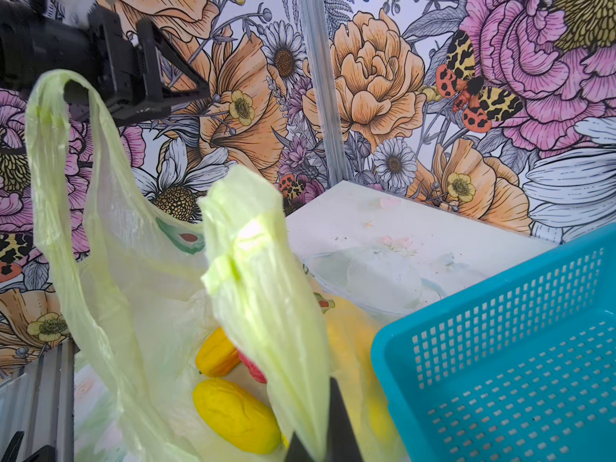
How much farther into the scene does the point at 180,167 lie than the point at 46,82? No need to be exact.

Estimated 352 millimetres.

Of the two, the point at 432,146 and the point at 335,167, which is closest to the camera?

Going with the point at 432,146.

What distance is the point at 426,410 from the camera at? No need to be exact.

Roughly 275 millimetres from the viewpoint.

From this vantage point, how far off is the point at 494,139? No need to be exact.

Approximately 438 millimetres.

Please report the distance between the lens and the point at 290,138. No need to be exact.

Estimated at 682 millimetres.

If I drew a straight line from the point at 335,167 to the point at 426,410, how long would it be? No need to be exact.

632 millimetres or so.

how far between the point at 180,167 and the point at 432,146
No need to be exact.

My estimate is 523 millimetres.

